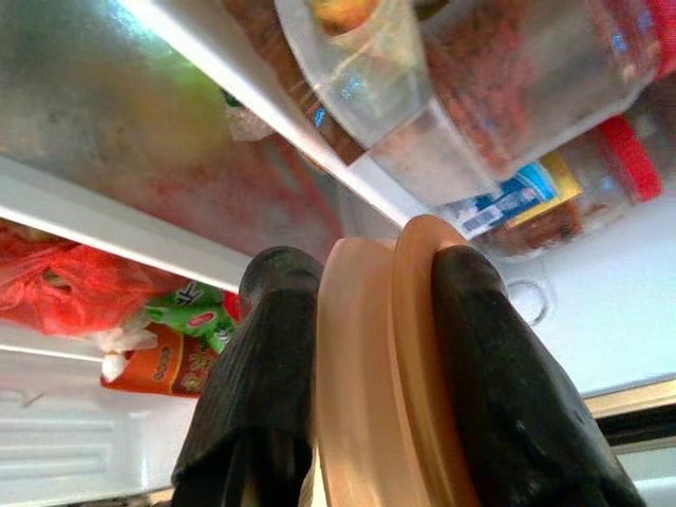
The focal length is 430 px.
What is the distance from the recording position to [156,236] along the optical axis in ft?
1.076

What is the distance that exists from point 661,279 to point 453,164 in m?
0.264

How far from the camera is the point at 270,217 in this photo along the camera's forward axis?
0.458 metres

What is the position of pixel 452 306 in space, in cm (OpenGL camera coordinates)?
(1.8, -0.9, -7.4)

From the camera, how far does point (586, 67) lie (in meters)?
0.201

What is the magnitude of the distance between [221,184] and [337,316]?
1.177ft

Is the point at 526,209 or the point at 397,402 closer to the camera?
the point at 397,402

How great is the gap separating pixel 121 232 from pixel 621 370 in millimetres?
425

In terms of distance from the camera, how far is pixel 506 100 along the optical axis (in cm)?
21.0

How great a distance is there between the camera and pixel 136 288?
39.4cm

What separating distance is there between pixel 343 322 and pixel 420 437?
0.079 ft

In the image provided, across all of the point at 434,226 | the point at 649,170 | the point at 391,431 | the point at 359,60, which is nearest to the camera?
the point at 391,431

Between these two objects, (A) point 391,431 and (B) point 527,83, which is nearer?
(A) point 391,431

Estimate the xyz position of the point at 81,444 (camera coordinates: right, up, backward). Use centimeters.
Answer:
(-42.1, -30.4, -68.0)

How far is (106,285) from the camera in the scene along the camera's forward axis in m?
0.387

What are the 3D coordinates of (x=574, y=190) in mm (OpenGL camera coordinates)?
(177, 48, -332)

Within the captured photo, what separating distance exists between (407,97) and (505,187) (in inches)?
5.86

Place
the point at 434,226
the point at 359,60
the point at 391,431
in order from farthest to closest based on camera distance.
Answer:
the point at 359,60 → the point at 434,226 → the point at 391,431

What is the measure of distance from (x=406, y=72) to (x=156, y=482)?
73.5cm

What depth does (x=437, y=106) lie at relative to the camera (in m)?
0.211

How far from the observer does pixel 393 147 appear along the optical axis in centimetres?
22.4

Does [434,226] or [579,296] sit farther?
[579,296]

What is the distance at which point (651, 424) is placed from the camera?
0.359m
